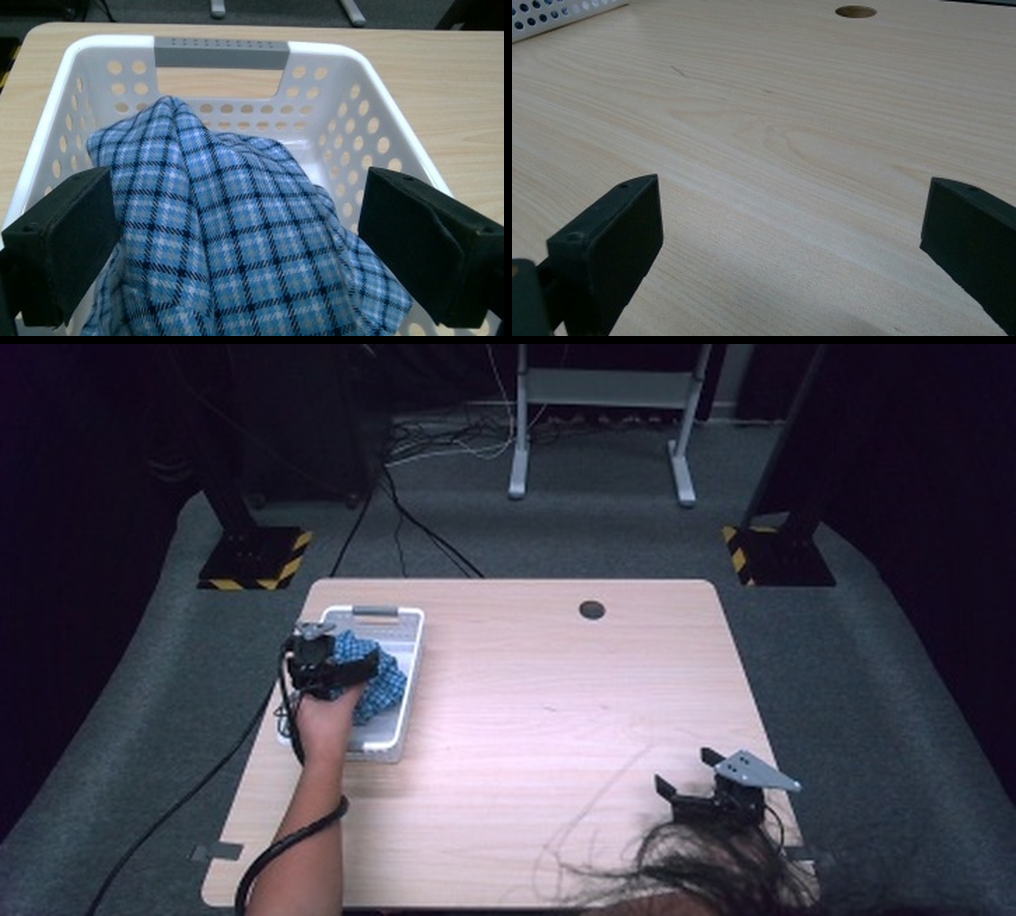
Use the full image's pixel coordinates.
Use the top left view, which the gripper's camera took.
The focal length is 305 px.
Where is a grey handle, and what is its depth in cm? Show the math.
Position in the image: (220, 52)
Edge pixels: (154, 51), (287, 55)
Size in the image = √((287 − 154)² + (55 − 51)²) = 133 px
Actual size ≈ 7.9 cm
Distance from the camera = focal length × actual size ÷ size in the image = 305 × 7.9 ÷ 133 = 18.1 cm
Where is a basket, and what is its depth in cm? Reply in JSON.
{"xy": [350, 105], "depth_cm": 18.7}
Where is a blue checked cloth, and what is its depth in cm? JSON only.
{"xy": [230, 231], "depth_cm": 9.7}
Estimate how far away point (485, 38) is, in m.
0.363
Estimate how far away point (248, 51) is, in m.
0.176
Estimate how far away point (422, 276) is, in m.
0.073
